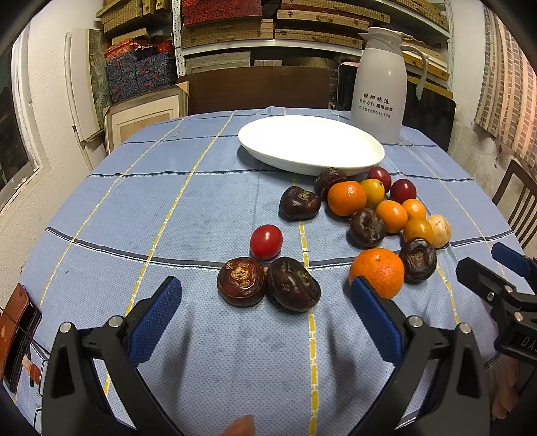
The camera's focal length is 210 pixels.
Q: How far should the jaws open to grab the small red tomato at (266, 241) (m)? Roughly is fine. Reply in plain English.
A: The width across the small red tomato at (266, 241) works out to 0.03 metres.
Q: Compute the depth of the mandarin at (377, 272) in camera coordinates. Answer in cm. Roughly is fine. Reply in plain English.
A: In this image, the depth of the mandarin at (377, 272) is roughly 13 centimetres.
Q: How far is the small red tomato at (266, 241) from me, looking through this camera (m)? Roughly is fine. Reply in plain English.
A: The small red tomato at (266, 241) appears at a camera distance of 0.18 metres.
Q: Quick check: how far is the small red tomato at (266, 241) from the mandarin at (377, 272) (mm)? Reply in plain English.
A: The 3D distance between the small red tomato at (266, 241) and the mandarin at (377, 272) comes to 94 millimetres.
